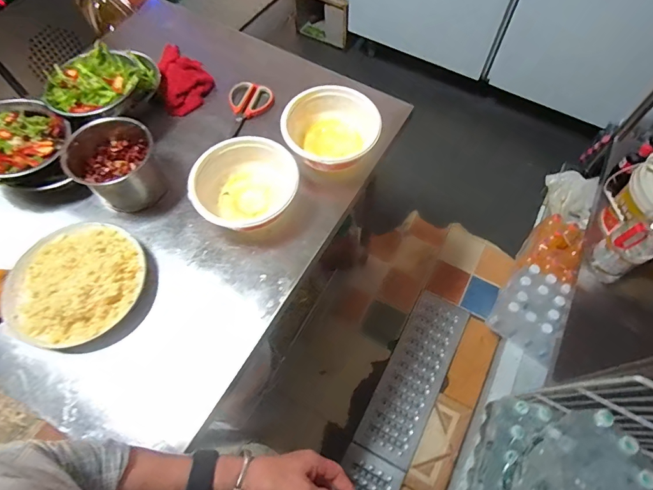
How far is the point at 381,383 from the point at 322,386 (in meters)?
0.205

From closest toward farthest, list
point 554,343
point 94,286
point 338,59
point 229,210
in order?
point 94,286
point 229,210
point 554,343
point 338,59

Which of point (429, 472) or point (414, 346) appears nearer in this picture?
point (429, 472)

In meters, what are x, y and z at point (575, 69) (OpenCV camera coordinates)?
(1.004, -0.705, 1.490)

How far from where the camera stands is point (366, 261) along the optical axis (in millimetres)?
1484

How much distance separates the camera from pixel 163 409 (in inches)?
23.14

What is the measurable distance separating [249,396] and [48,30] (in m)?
1.471

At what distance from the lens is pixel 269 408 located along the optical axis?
4.294ft

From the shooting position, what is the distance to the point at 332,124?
78.3cm

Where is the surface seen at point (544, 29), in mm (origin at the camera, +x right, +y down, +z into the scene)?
(846, -837, 1445)

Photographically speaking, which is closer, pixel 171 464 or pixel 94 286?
pixel 171 464

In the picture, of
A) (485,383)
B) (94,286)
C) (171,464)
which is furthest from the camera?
(485,383)

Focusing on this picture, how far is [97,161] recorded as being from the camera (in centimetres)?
70.4

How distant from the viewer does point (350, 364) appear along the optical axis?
1372 millimetres

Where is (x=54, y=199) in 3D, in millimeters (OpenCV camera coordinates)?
(-477, -81, 737)

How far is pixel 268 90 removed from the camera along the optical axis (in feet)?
2.768

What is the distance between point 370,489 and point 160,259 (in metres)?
0.996

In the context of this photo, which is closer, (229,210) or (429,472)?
(229,210)

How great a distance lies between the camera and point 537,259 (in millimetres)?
1266

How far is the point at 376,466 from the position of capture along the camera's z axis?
48.62 inches

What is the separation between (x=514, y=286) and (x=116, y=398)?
1.115m

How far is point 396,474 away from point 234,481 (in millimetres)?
976

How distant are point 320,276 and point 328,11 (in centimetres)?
146.3
